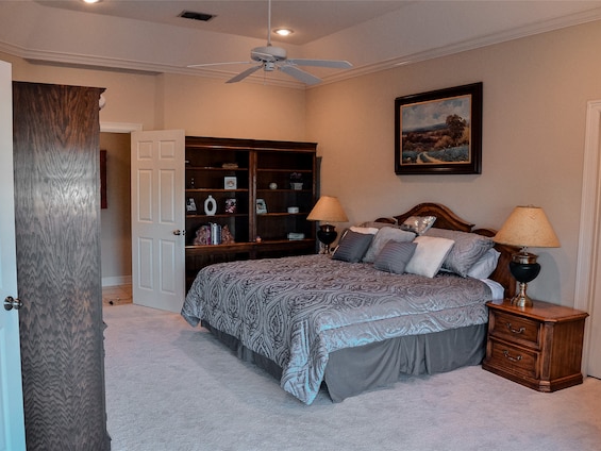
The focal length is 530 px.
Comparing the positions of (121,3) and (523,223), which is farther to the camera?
(121,3)

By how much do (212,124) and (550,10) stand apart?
3.91 m

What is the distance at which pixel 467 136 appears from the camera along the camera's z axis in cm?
502

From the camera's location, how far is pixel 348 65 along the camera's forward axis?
3960mm

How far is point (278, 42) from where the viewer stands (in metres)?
6.47

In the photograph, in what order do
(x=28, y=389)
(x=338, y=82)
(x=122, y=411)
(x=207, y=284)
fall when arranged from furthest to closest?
(x=338, y=82) → (x=207, y=284) → (x=122, y=411) → (x=28, y=389)

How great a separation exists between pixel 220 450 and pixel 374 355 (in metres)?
1.32

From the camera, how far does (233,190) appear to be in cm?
643

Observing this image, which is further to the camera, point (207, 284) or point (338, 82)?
point (338, 82)

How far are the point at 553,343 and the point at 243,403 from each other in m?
2.26

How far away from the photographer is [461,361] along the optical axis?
167 inches

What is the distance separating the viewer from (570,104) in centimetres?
423

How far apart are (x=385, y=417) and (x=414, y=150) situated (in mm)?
3023

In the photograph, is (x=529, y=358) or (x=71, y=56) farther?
(x=71, y=56)

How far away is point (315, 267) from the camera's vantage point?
16.7ft

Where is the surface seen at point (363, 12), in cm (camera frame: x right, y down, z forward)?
(64, -217, 539)

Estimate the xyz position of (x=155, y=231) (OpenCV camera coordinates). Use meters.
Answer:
(-1.69, 0.07, 6.15)

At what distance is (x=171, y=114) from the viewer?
248 inches

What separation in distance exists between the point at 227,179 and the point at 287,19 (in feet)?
6.52

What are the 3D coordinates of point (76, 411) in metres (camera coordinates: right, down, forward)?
(-1.15, 0.95, 2.69)

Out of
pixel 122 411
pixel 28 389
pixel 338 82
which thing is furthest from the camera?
pixel 338 82

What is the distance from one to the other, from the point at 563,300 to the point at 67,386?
367 cm

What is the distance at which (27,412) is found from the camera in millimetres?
2612
